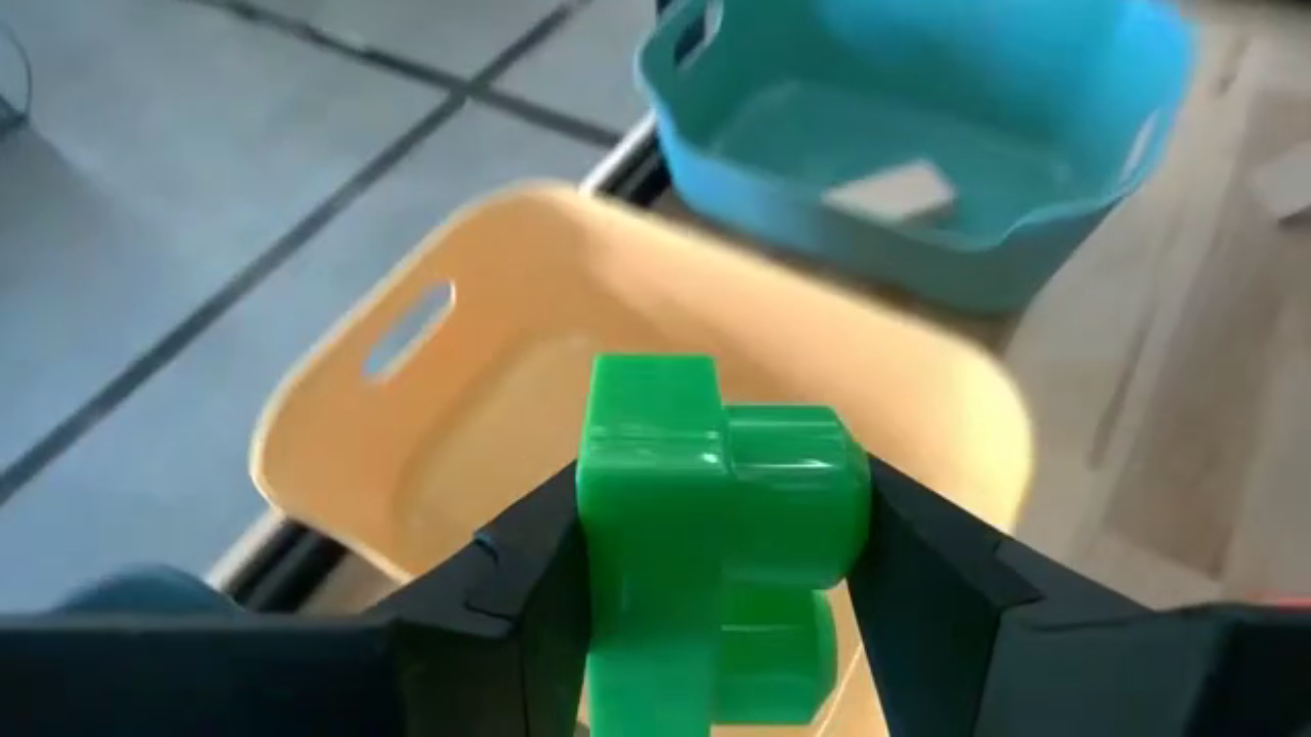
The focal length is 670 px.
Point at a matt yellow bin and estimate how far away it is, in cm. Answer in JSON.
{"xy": [398, 451], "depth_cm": 25.8}
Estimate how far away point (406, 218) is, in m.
1.47
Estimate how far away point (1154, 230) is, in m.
0.30
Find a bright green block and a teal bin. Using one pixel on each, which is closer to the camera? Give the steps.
Bright green block: at (722, 488), depth ≈ 7.9 cm
Teal bin: at (812, 91), depth ≈ 38.2 cm
Comparison: 7.9 < 38.2
Closer to the camera: bright green block
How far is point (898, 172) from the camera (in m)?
0.31
